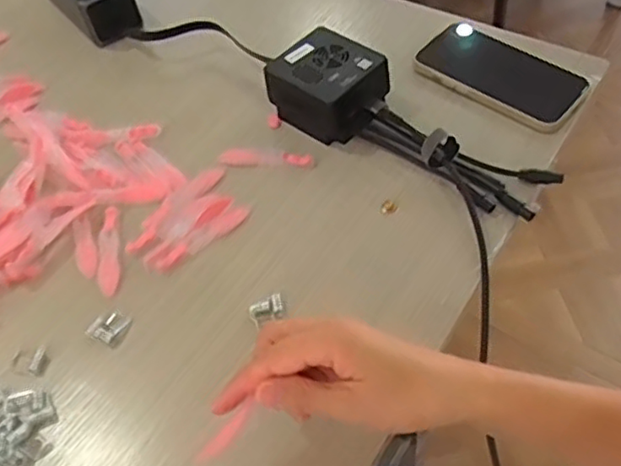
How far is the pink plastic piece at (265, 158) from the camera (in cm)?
52.0
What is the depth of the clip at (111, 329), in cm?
43.0
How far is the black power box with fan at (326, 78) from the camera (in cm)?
53.2
